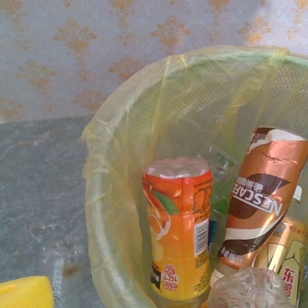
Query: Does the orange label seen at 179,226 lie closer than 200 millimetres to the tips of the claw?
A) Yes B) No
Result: A)
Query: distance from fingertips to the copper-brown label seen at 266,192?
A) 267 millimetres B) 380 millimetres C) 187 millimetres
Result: C)
